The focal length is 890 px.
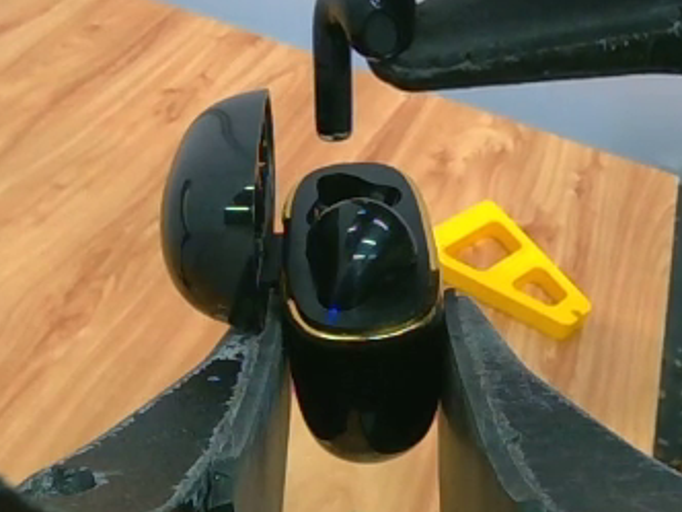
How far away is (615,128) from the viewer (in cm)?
85.3

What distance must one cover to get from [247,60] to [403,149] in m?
0.182

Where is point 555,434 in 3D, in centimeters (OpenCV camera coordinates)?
(2.2, 1.8, 9.0)

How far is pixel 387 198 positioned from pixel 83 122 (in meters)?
0.626

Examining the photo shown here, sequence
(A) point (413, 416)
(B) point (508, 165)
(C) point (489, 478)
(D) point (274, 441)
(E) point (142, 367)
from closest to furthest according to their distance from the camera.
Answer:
1. (C) point (489, 478)
2. (D) point (274, 441)
3. (A) point (413, 416)
4. (E) point (142, 367)
5. (B) point (508, 165)

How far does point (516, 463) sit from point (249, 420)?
28 mm

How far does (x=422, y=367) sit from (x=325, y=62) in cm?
4.9

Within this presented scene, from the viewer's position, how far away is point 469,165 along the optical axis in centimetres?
75.9

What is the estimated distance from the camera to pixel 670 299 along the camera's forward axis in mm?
681

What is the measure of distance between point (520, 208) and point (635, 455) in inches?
25.61

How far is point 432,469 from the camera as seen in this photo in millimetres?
516

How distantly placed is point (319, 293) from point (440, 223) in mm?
578

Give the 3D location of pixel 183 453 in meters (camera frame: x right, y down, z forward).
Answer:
(-0.014, 0.018, 0.084)

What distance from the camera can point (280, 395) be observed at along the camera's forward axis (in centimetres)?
11.5

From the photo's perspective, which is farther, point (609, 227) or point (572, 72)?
point (609, 227)

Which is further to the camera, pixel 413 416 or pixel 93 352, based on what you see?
pixel 93 352

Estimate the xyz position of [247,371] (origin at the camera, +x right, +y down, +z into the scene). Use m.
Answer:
(-0.011, 0.014, 0.108)

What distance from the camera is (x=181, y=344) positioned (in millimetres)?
556

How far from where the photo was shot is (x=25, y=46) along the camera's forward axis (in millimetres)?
781

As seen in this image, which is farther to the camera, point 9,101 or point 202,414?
point 9,101

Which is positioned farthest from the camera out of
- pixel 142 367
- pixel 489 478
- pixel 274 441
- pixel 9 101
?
pixel 9 101

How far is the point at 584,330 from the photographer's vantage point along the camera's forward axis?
2.056 ft

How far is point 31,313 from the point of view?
55.6 cm
